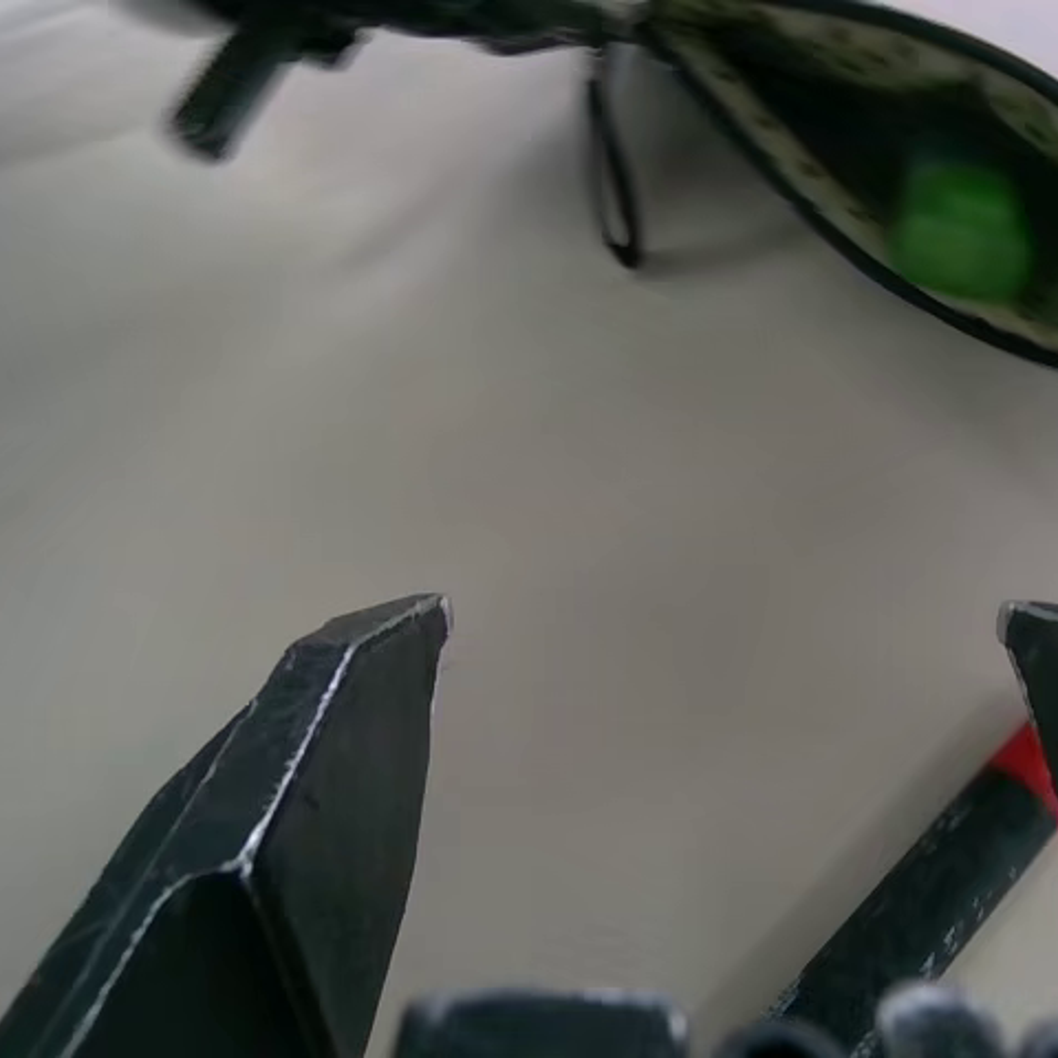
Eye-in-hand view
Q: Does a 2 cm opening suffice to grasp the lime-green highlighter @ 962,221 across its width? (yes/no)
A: No
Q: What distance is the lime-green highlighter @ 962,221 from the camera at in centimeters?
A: 20.0 cm
